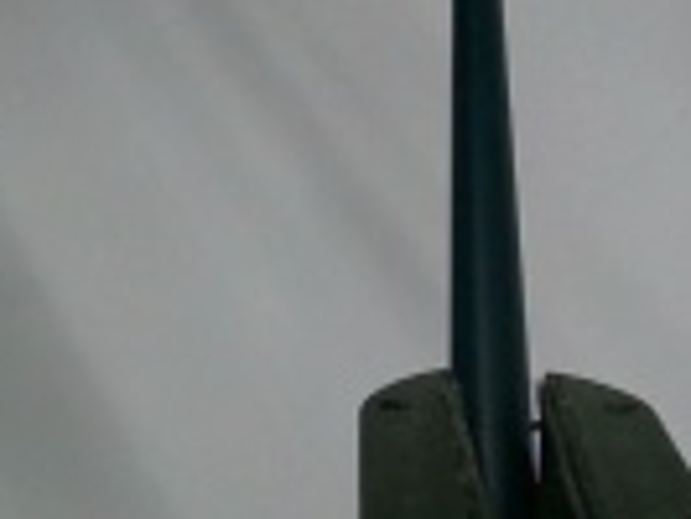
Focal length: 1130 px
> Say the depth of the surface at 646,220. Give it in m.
0.219 m
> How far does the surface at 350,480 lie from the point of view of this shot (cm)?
21.2 cm
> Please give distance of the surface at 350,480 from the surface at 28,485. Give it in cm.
6.9 cm
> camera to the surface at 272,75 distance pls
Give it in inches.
10.2 in
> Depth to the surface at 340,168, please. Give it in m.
0.244 m
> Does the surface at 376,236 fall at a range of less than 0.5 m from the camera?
yes
